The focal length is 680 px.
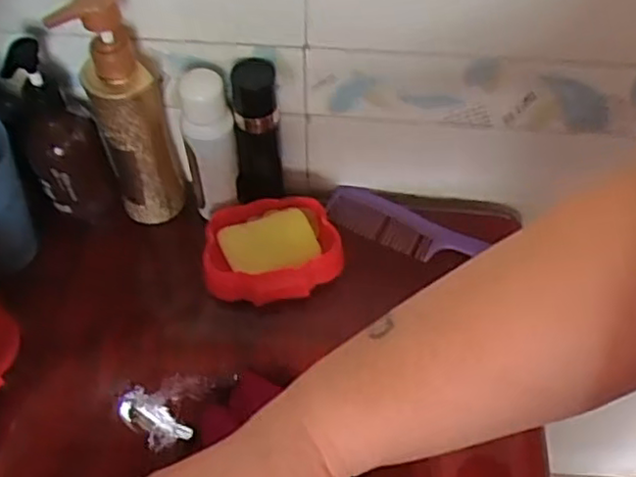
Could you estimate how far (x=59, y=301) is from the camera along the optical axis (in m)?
0.635

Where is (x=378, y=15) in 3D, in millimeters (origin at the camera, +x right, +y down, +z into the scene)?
(44, -163, 498)

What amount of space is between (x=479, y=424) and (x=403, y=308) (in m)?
0.065

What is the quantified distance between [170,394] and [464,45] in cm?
36.6

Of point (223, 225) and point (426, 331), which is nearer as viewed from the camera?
point (426, 331)

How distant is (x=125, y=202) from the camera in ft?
2.042

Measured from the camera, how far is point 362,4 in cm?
49.3

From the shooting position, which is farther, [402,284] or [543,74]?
[402,284]

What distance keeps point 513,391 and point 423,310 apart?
0.055 meters

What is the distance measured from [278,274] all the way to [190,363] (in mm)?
108

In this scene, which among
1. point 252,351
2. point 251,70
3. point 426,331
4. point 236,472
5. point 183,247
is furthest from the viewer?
point 183,247

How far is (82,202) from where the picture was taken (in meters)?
0.612

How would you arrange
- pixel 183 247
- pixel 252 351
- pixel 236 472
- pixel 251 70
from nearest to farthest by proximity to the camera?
pixel 236 472
pixel 251 70
pixel 252 351
pixel 183 247

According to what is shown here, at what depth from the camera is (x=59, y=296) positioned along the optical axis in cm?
63.4

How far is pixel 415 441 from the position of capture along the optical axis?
0.316 meters

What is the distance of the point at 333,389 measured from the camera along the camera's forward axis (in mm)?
298

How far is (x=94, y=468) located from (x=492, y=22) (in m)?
0.467

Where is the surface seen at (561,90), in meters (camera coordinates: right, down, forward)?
(0.194, -0.118, 0.544)

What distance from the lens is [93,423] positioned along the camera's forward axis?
0.559 meters

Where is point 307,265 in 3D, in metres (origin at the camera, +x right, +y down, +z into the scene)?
(-0.009, 0.023, 0.578)

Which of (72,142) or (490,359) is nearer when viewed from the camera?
(490,359)

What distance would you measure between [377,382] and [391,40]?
0.999ft

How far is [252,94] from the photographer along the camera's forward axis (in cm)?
52.4
